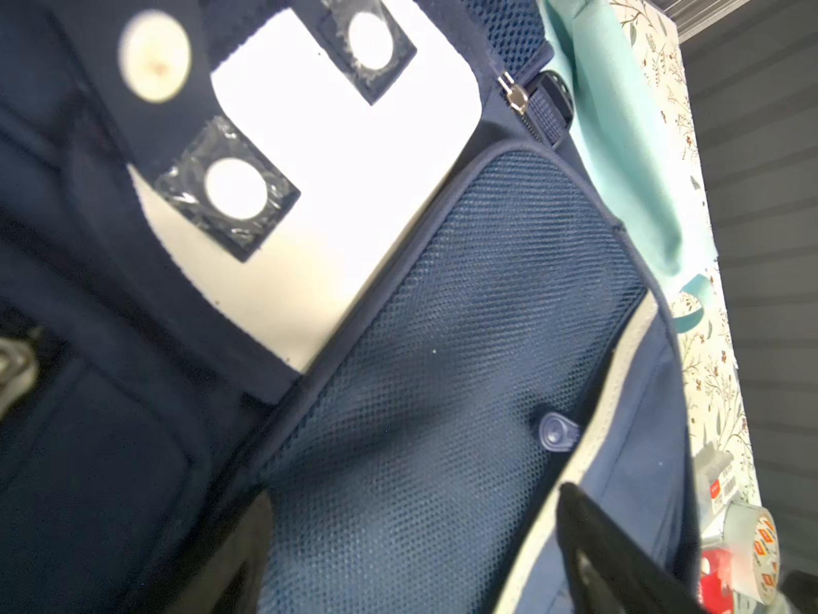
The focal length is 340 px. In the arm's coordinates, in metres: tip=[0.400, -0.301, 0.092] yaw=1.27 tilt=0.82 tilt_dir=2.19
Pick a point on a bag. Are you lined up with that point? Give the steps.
Bag: at (112, 418)
Where the gripper would land, going straight down: (392, 496)
Offset right in the image ~ -0.067 m
Offset up in the image ~ 0.025 m
Image right, in the arm's axes = (cos(yaw), sin(yaw)) = (cos(1.27), sin(1.27)) = (0.296, 0.955)
Image up, in the arm's axes = (-sin(yaw), cos(yaw)) = (-0.955, 0.296)
Move = offset right * image right + offset up * image up = -0.067 * (0.296, 0.955) + 0.025 * (-0.955, 0.296) = (-0.044, -0.057) m
Goal = tip + move = (0.400, -0.301) + (-0.044, -0.057) = (0.356, -0.358) m
Distance to move = sqrt((-0.044)**2 + (-0.057)**2) = 0.072 m
Lined up (within 0.02 m)? 0.072 >= 0.02, so no
